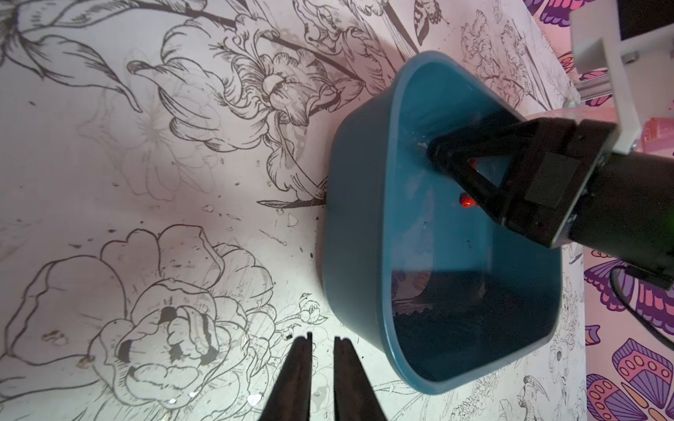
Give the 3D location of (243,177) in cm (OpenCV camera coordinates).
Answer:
(-5.2, -1.7, 14.1)

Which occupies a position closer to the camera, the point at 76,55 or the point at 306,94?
the point at 76,55

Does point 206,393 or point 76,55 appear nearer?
point 76,55

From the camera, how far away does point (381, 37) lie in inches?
8.46

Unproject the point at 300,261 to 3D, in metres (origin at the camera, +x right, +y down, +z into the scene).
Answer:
(-0.023, 0.029, 0.162)

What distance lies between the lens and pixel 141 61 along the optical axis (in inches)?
4.51

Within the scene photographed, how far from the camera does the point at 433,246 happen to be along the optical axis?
23.4cm

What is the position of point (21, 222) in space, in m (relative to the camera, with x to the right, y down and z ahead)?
(-0.117, 0.004, 0.091)

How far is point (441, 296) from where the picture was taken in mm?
238

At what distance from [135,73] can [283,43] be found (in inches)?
3.29

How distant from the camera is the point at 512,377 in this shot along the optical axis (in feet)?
1.12

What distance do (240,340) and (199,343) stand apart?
2.0 centimetres

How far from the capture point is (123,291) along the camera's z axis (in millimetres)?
108

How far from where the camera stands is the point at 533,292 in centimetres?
25.0

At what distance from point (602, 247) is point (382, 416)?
0.15 m

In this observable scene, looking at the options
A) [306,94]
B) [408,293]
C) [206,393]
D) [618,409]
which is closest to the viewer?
[206,393]

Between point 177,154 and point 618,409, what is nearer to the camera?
point 177,154

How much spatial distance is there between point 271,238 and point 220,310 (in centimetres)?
4.3

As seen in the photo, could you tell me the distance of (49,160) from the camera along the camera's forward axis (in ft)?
0.31

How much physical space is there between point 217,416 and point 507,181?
20.3 cm

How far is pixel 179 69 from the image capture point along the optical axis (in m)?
0.12

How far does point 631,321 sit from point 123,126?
82.8 centimetres

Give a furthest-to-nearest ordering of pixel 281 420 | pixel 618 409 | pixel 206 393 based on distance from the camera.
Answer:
pixel 618 409, pixel 206 393, pixel 281 420
